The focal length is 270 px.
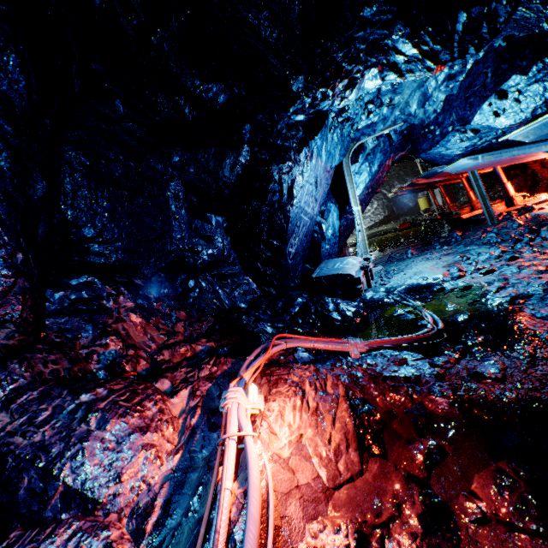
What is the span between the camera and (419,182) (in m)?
11.5

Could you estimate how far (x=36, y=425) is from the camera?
1934mm

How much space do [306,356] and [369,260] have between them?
14.1 feet

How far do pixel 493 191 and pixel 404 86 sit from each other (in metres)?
11.3

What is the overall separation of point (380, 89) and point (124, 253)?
5.94 meters

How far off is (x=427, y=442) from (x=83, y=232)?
405cm

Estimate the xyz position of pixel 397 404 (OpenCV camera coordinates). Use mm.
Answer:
(1222, 1290, 2707)

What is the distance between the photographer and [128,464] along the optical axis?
6.28 ft

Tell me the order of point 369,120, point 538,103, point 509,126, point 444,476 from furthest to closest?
point 369,120 → point 509,126 → point 538,103 → point 444,476

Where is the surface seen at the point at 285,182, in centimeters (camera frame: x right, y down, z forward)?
(22, -177, 533)

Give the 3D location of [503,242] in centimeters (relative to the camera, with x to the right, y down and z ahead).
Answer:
(545, -74, 650)

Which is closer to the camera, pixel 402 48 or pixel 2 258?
pixel 2 258

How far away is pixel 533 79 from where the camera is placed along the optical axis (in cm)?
392

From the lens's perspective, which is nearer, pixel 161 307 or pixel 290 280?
pixel 161 307

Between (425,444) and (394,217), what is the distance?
75.7 ft

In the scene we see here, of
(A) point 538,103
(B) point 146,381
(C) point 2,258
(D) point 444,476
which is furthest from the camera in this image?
(A) point 538,103

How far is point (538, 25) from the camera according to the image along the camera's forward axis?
2660 mm

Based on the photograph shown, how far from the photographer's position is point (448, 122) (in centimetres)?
607

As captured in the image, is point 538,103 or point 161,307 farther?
point 538,103

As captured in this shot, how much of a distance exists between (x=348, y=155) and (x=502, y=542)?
784 cm

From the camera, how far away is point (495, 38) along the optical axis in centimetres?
300

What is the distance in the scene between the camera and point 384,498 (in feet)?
5.86

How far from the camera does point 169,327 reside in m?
3.67
